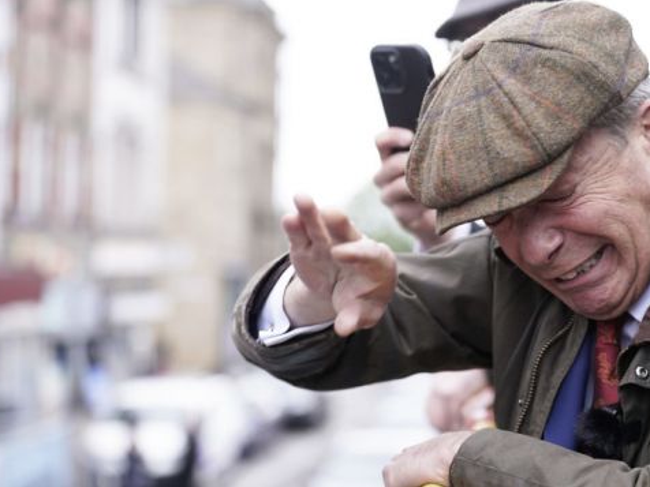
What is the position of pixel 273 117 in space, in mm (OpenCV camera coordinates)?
(-2281, -5601, 56099)

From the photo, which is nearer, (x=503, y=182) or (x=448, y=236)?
(x=503, y=182)

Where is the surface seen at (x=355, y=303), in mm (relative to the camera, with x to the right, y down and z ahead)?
(55, 107, 2232)

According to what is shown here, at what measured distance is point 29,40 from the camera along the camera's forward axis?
23464 mm

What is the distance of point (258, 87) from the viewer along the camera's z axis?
53172mm

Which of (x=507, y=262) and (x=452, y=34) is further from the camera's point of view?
(x=452, y=34)

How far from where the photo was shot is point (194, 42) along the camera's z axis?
48379mm

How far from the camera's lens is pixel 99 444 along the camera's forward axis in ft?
54.3

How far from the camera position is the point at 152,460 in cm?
1637

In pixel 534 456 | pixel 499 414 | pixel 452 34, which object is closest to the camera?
pixel 534 456

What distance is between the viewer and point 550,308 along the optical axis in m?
2.25

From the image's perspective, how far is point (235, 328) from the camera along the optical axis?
2.55 m

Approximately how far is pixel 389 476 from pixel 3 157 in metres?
20.6

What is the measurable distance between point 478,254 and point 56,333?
2416cm

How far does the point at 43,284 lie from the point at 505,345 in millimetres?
20713

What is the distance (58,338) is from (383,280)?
25.2 meters

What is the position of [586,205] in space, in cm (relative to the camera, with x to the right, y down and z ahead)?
(41, -6, 196)

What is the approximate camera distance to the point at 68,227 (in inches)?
1034

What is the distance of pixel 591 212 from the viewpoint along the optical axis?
197 cm

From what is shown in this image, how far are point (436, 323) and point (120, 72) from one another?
28.4 meters

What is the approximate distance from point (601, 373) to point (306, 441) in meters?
26.2

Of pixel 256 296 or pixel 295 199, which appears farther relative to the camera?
pixel 256 296

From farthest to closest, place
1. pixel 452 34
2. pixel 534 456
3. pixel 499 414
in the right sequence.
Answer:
1. pixel 452 34
2. pixel 499 414
3. pixel 534 456
